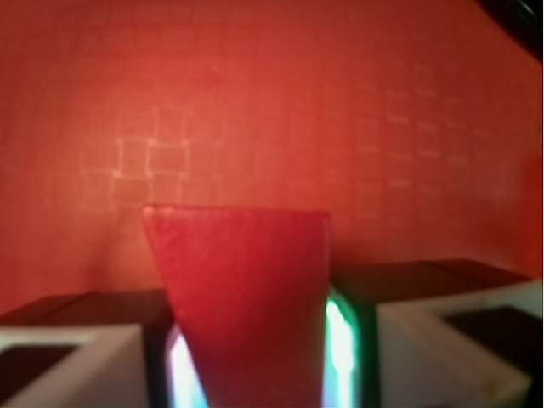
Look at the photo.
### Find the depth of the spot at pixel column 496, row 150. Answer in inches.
About 2.9 inches.

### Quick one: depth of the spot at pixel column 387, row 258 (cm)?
About 6.9 centimetres.

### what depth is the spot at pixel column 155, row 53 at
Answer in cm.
About 7.1 centimetres from the camera.

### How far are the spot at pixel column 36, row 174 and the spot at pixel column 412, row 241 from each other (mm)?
They're about 96 millimetres apart.

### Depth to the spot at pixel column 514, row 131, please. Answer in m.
I'd say 0.074 metres.

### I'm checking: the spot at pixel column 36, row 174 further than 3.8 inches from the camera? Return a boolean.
False

